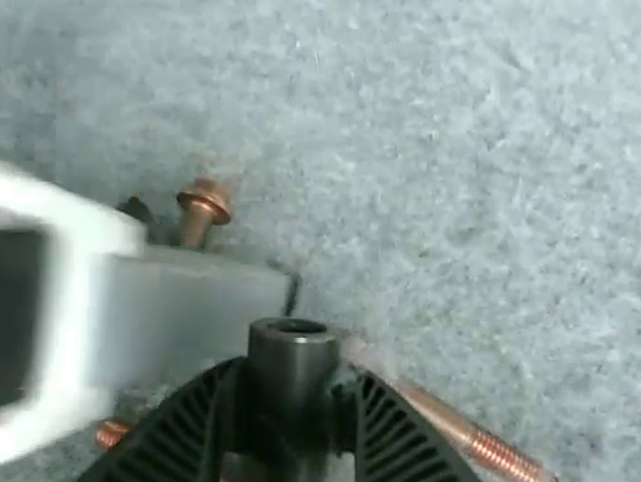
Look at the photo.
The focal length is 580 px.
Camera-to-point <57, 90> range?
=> 0.242 metres, roughly.
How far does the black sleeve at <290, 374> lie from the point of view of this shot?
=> 0.115 metres.
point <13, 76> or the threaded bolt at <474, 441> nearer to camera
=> Going with the threaded bolt at <474, 441>.
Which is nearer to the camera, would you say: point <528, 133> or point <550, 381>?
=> That would be point <550, 381>.
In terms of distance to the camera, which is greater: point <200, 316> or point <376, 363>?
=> That would be point <376, 363>.
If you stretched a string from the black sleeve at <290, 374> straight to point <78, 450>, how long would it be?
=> 0.089 metres or so.
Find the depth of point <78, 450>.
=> Estimated at 0.168 metres.
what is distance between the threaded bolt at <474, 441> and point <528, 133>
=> About 0.125 metres apart.
